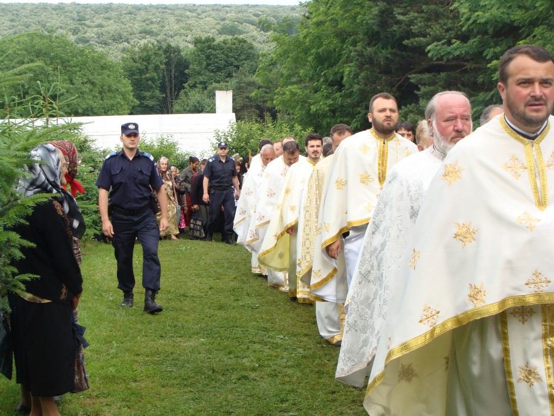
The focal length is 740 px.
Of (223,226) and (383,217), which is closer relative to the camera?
(383,217)

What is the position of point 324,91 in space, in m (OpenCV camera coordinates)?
(2.10, -5.18, 32.75)

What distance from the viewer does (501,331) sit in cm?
347

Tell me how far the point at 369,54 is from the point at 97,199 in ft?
52.4

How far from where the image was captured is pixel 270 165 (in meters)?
11.5

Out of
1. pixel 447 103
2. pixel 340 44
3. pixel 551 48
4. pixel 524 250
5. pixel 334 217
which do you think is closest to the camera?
pixel 524 250

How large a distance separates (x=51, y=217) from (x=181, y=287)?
20.3ft

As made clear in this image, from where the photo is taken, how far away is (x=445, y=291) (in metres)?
3.54

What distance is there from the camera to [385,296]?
456 cm

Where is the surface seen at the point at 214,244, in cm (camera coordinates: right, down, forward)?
(-142, 84, 1669)

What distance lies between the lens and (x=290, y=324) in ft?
27.8

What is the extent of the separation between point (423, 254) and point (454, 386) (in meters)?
0.74

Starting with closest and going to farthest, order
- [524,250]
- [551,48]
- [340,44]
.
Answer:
[524,250] → [551,48] → [340,44]

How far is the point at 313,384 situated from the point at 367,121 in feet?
79.7

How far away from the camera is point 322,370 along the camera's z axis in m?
6.58

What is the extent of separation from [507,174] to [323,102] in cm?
2869

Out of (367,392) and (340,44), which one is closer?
(367,392)

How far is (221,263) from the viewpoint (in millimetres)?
13586

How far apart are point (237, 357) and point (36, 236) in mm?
2814

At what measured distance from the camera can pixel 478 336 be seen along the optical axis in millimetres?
3582

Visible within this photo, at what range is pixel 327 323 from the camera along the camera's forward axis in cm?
770

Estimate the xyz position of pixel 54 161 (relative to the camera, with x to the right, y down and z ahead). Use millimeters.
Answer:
(-1454, -306, 4809)

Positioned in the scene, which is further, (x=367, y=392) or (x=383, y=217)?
(x=383, y=217)
